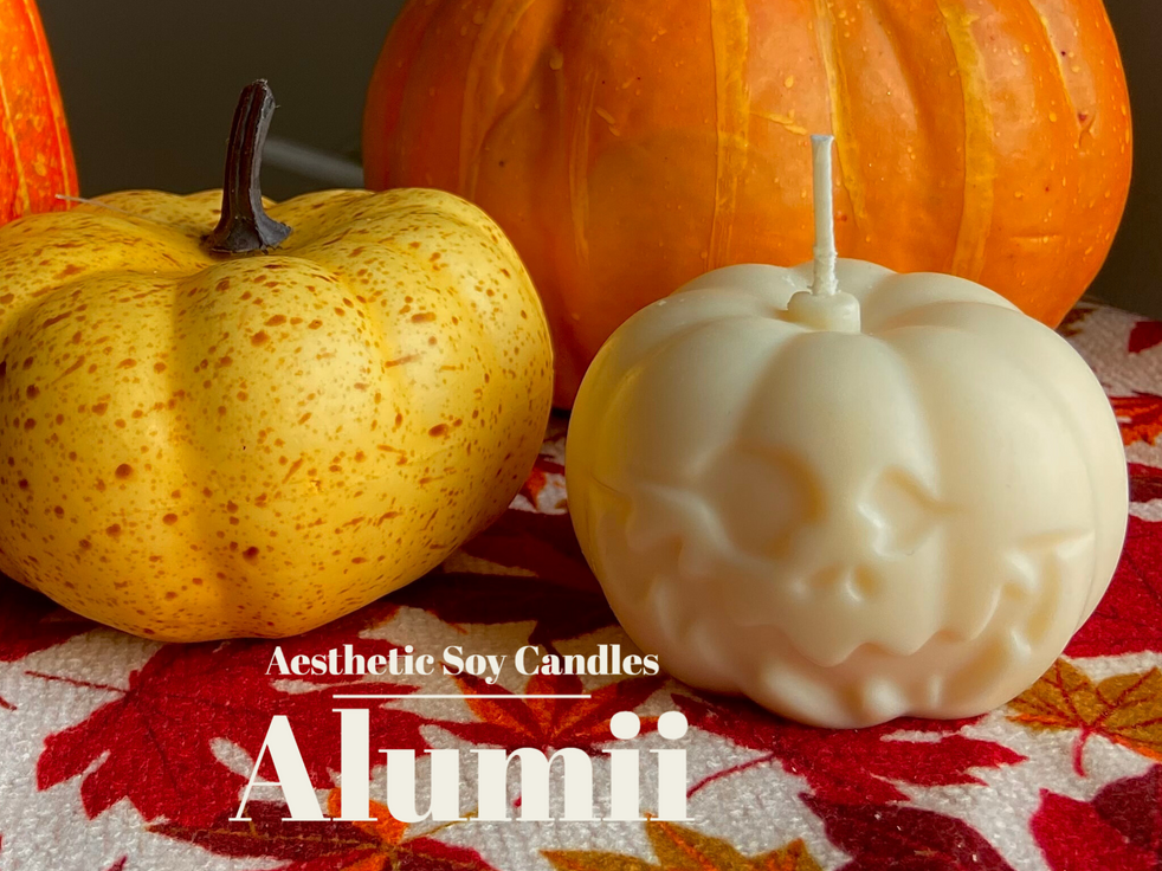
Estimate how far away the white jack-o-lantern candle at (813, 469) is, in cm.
21.3
